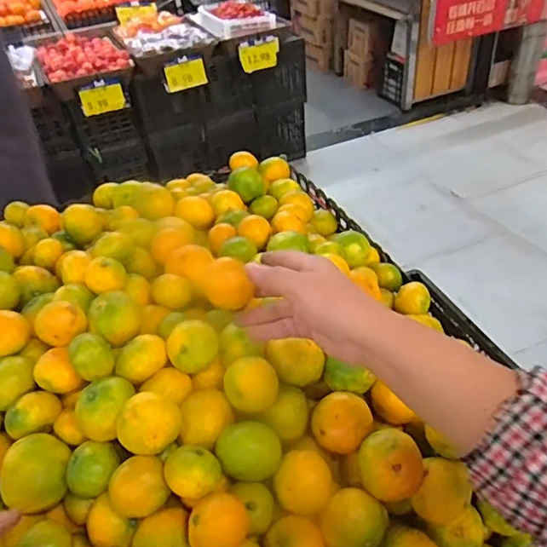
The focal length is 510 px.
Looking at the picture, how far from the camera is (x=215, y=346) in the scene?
1.639 feet

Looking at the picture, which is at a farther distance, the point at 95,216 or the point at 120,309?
the point at 95,216

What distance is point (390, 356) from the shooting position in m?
0.347

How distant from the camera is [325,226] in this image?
0.830 m

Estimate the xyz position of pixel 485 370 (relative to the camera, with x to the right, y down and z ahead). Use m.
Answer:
(0.135, 0.062, 0.326)

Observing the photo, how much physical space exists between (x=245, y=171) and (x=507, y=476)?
61.8 cm

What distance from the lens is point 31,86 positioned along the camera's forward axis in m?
2.561

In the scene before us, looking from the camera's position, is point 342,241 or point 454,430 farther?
point 342,241

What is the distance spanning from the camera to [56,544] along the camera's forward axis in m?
0.420

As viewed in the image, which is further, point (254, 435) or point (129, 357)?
point (129, 357)

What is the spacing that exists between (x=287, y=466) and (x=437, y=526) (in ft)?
0.465

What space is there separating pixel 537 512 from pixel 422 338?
0.118 meters

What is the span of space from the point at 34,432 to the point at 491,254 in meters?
2.051

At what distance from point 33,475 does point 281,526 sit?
0.218 meters

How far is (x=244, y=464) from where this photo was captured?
42.1 centimetres

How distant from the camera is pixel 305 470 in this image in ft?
1.423

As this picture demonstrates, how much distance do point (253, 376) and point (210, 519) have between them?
0.121 metres

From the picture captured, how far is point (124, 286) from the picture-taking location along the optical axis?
559mm

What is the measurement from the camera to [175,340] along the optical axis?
1.586 feet

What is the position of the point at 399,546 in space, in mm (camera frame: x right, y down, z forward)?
(105, 228, 423)

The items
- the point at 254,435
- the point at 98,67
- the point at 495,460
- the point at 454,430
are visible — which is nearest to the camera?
the point at 495,460

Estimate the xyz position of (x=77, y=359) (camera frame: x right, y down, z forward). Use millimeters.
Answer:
(-181, 79, 468)

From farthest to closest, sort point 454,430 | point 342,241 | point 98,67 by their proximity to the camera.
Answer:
1. point 98,67
2. point 342,241
3. point 454,430
